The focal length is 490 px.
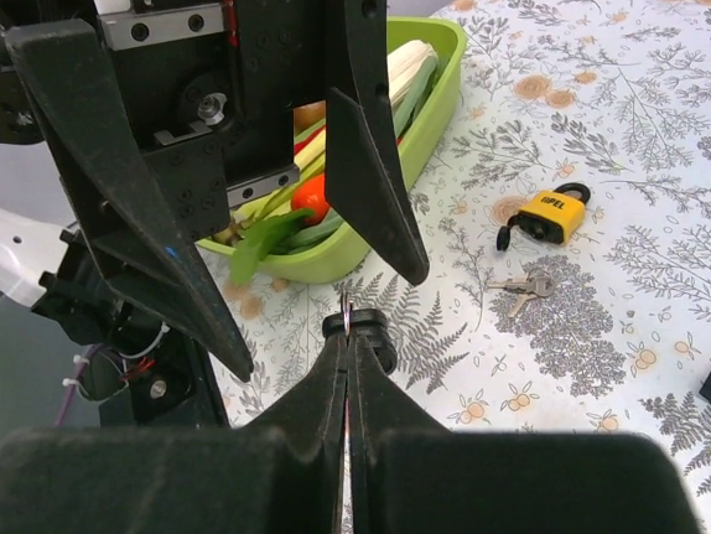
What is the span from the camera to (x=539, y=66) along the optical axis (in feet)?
1.890

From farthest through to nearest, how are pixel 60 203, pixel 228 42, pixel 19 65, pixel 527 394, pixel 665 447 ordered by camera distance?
1. pixel 60 203
2. pixel 527 394
3. pixel 665 447
4. pixel 228 42
5. pixel 19 65

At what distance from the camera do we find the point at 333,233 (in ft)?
1.414

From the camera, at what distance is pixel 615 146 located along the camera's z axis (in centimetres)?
47.3

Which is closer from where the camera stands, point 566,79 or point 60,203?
point 566,79

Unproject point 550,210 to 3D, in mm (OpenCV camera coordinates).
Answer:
(170, -49, 424)

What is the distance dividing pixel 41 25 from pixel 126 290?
0.314 feet

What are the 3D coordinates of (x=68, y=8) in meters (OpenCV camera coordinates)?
(-0.092, -0.083, 0.157)

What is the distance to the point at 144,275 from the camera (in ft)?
0.646

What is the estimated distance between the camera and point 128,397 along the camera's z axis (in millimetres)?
510

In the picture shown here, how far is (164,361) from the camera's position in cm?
51.1

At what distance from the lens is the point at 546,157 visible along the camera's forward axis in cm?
49.5

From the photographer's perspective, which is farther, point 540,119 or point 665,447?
point 540,119

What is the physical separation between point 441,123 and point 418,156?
61 millimetres

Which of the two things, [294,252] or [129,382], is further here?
[129,382]

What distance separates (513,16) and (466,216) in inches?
13.20

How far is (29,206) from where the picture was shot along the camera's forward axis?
2.298 ft

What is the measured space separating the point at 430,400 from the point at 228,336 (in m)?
0.269

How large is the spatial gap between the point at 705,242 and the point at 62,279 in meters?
0.539

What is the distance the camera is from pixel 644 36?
1.785 feet

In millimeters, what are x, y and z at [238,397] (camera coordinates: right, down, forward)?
(-112, 125, 462)

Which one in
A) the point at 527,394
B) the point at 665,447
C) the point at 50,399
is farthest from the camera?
the point at 50,399

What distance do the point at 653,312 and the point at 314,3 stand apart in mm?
336
